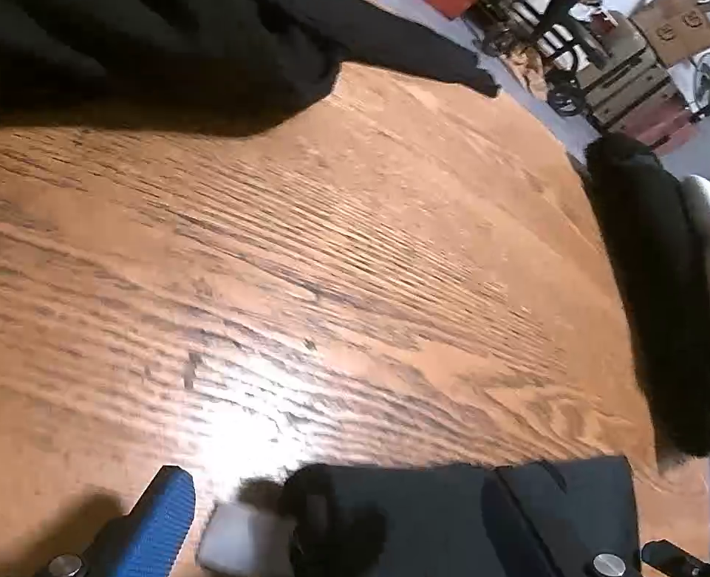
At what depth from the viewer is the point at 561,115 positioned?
2.229 m

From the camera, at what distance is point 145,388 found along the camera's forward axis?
0.163 metres

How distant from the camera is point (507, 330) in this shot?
308mm

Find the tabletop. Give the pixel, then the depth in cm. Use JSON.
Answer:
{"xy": [195, 287], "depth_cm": 19.4}

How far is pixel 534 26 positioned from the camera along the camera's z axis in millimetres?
1851

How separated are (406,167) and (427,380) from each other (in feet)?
0.521

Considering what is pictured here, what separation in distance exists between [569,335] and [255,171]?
0.290 meters

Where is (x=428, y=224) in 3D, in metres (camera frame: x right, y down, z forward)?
(0.050, -0.044, 0.304)

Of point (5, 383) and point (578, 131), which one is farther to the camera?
point (578, 131)

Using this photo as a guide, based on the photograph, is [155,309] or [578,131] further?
[578,131]

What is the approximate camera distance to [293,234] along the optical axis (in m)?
0.237

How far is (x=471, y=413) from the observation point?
0.835 feet

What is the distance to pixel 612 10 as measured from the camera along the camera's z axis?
217.4 cm

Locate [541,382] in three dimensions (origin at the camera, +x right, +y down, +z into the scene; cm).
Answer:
(13.9, 6.6, 30.8)

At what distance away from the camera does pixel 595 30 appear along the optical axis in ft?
6.858

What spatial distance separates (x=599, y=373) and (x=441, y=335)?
0.212 meters

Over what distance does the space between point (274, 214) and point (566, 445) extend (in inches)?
10.42

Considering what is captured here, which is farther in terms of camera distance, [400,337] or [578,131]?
[578,131]
